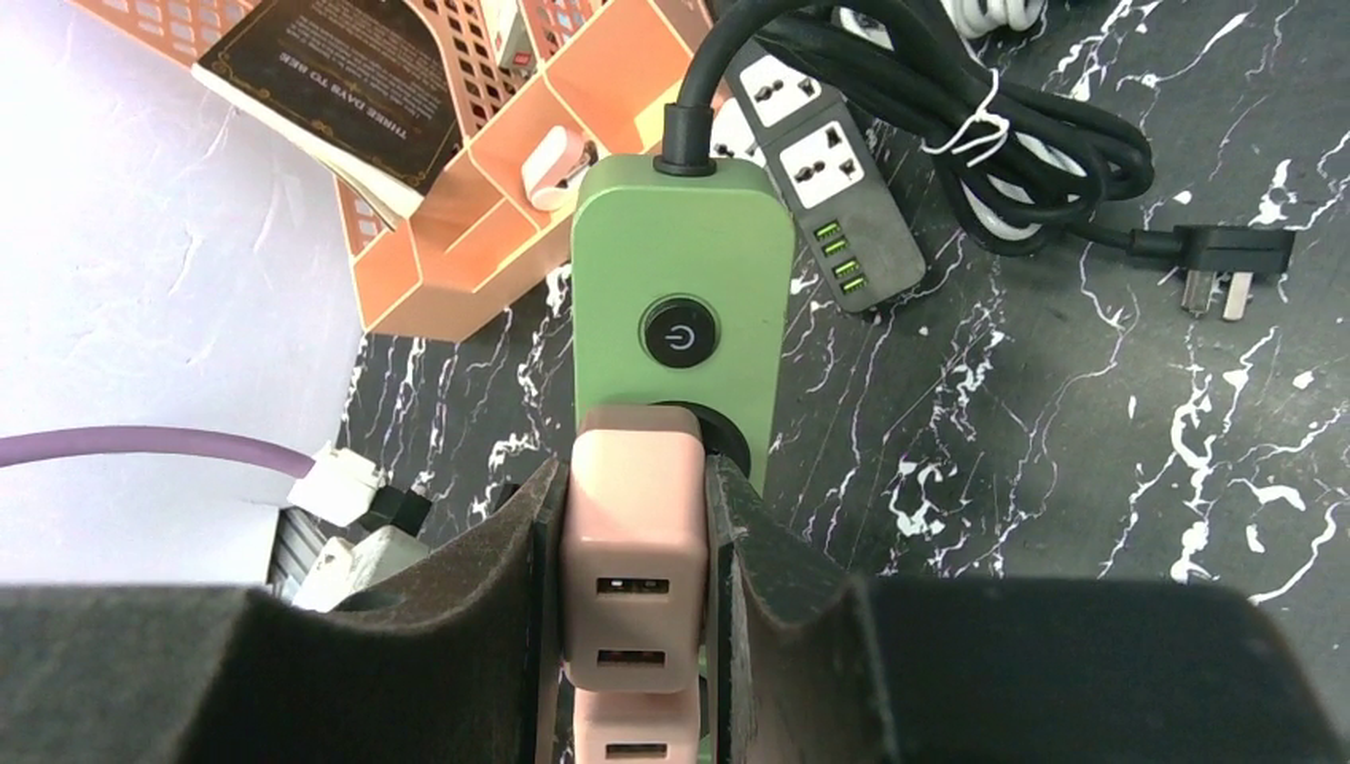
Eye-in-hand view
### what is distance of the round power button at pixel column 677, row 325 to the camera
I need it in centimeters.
14.1 cm.

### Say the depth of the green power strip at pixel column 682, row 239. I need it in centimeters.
13.4 cm.

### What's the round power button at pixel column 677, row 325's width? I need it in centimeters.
1.5 cm.

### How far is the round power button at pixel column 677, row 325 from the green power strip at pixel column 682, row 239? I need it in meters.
0.018 m.

